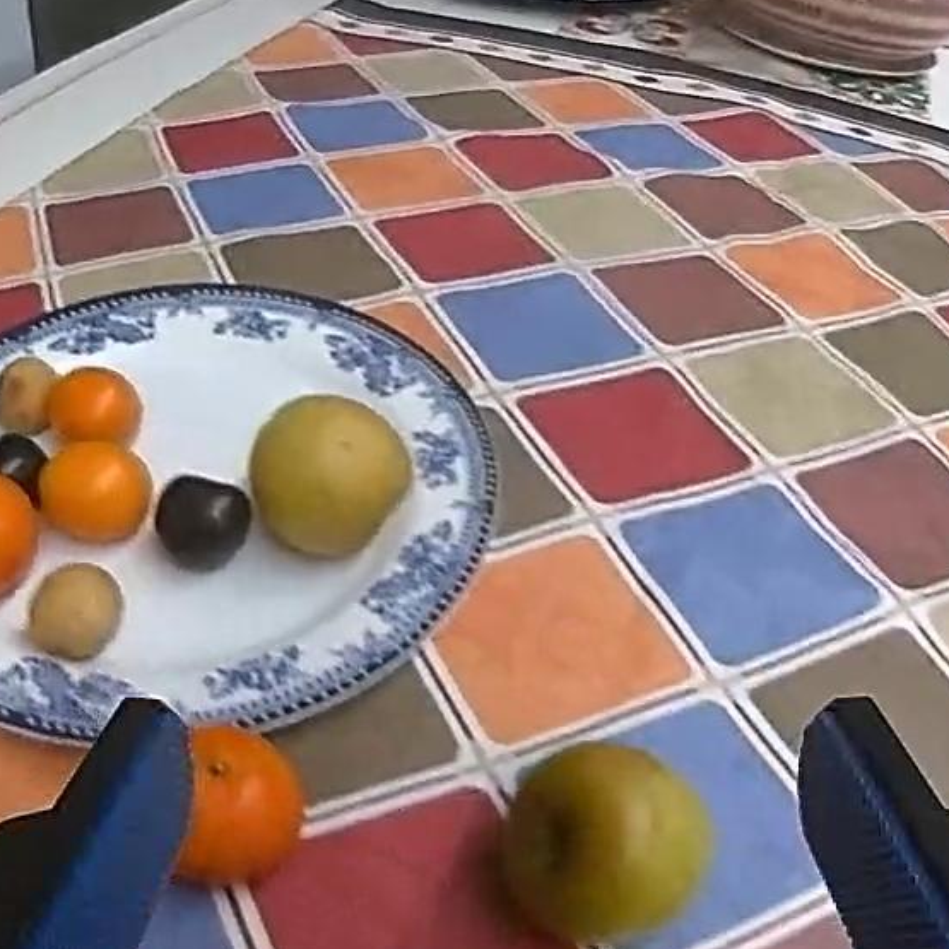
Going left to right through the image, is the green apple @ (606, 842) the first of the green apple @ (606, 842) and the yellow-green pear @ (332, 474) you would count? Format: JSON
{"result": "no"}
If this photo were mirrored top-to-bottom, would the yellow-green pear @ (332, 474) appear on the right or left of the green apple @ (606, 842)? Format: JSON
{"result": "left"}
